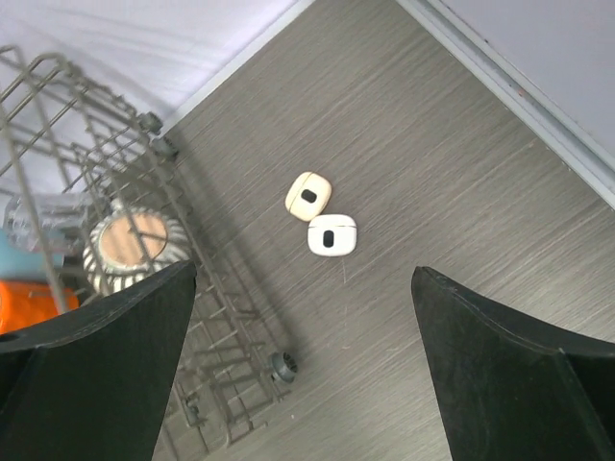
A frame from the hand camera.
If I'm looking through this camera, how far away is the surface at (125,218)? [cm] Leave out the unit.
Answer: 36.0
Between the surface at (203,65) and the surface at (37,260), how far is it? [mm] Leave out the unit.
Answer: 333
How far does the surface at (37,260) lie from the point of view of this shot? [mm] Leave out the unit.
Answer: 469
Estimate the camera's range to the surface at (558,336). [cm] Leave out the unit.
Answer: 7.8
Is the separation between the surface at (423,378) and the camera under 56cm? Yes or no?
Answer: yes
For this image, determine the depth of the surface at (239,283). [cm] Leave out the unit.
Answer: 45.3
